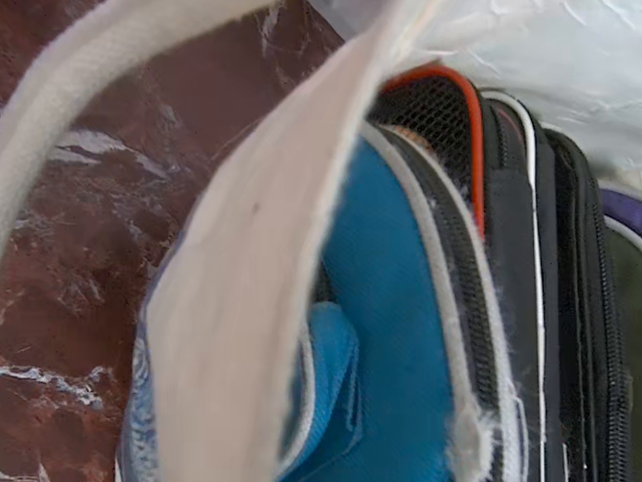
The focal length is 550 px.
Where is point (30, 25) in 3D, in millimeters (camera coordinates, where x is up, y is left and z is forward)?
(98, 143, 272)

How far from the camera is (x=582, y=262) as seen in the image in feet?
0.559

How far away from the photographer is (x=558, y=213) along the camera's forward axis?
17.3 centimetres

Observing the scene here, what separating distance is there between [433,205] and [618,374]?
0.266 ft

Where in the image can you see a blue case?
(374, 433)

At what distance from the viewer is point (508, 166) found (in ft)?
0.523

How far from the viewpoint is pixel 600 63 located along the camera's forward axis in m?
0.190

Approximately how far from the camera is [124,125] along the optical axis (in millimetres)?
293

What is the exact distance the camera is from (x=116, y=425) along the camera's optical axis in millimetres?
256

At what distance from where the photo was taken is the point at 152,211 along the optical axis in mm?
293

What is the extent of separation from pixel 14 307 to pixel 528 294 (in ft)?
0.697

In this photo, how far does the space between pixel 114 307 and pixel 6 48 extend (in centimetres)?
12.5

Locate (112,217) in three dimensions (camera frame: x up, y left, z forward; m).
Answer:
(0.011, 0.108, 0.279)

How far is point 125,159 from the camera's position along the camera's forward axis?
0.950ft
